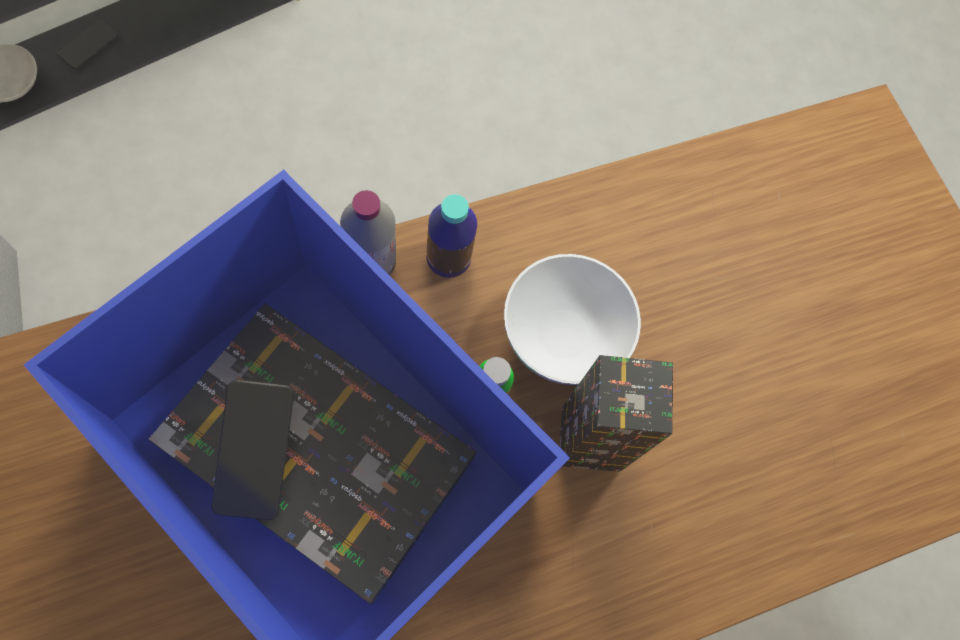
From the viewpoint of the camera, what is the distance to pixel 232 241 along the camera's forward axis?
0.874 metres

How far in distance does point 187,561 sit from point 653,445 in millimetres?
516

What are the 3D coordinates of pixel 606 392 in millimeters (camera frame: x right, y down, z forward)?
(121, 69, 820)

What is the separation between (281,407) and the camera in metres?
0.893

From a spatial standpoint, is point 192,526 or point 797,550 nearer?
point 192,526

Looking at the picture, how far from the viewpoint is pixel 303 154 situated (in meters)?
2.091

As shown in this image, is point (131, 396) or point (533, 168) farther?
point (533, 168)

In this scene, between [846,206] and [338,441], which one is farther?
[846,206]

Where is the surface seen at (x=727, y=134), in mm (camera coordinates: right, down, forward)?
(340, -255, 1181)

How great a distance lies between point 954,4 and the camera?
2428mm

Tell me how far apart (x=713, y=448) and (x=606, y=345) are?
176 mm

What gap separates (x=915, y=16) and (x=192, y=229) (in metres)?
2.031

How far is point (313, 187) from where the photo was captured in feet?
6.770

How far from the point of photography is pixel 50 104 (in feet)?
6.772

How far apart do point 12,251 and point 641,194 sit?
1.478 meters

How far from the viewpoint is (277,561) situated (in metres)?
0.940

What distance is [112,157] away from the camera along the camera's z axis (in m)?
2.045
